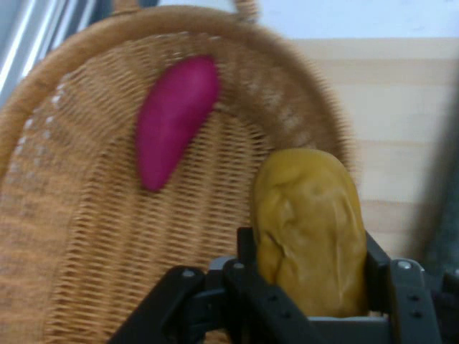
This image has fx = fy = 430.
The sweet potato at pixel (173, 118), length end to end?
1) 104 mm 2) 154 mm

1)

How wide does the sweet potato at pixel (173, 118) measure?
1) 23 mm 2) 47 mm

2)

Depth of the sweet potato at pixel (173, 118) from the viewer?
1) 332 mm 2) 152 mm 3) 724 mm 4) 1579 mm

1)

